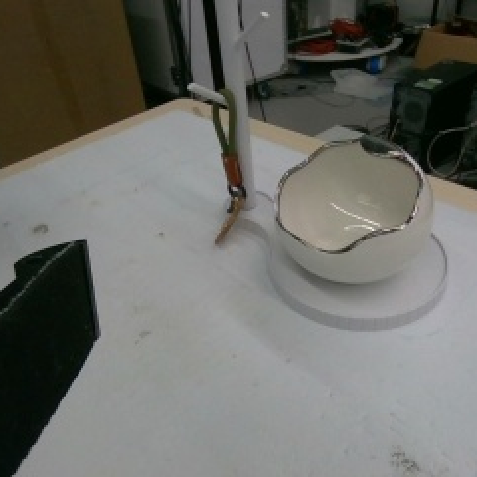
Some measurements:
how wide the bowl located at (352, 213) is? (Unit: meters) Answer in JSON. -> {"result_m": 0.125}
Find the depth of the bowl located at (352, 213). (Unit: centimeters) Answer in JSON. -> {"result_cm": 39.5}
